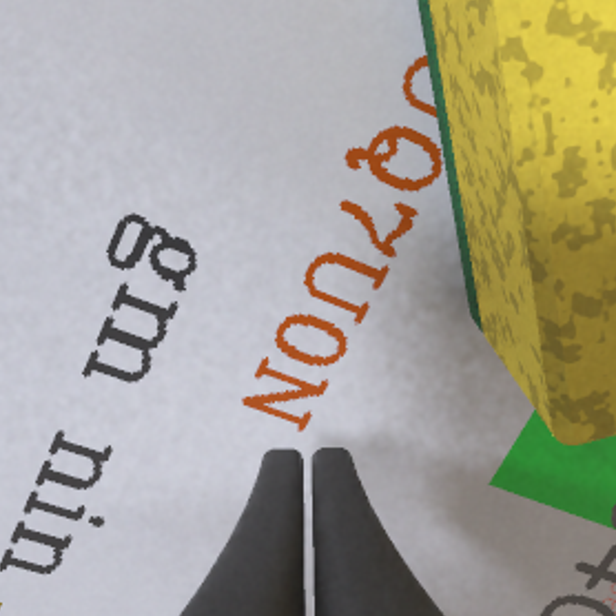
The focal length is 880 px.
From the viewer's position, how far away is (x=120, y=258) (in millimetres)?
135

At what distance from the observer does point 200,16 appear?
4.81 inches

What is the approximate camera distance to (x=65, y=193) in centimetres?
13.0

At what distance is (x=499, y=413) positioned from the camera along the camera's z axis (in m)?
0.154

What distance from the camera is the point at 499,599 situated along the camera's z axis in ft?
0.563

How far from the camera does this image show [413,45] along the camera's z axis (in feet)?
0.417
